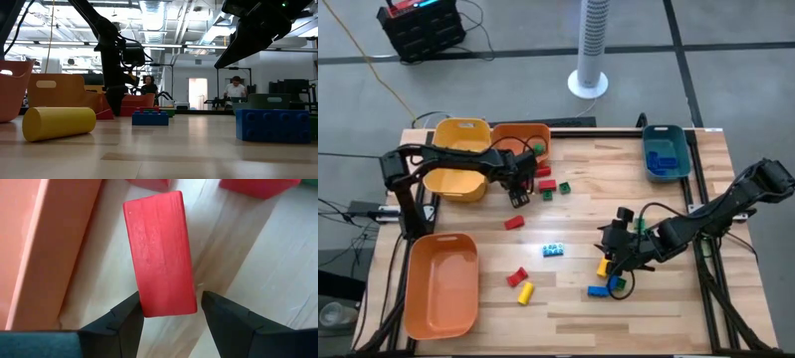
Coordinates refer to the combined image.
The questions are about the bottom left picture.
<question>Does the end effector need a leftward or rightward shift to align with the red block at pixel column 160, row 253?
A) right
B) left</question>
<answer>B) left</answer>
